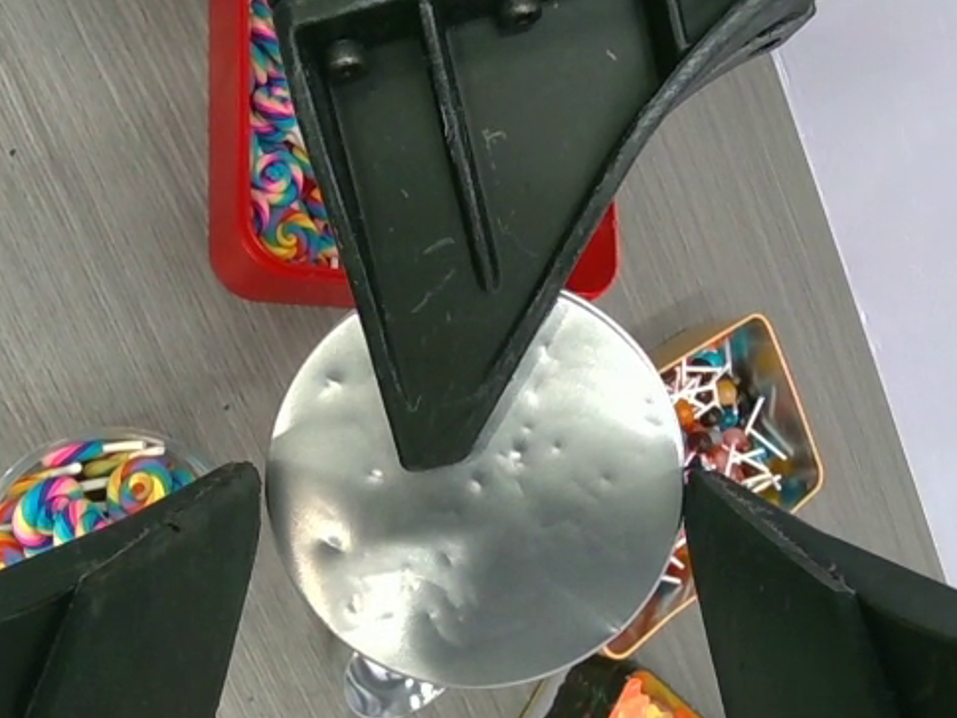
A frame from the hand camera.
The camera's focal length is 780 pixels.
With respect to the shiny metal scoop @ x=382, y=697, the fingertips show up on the right side of the frame.
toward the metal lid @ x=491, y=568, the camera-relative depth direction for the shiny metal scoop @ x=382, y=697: closer
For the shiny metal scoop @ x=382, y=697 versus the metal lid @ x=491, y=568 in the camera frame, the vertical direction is down.
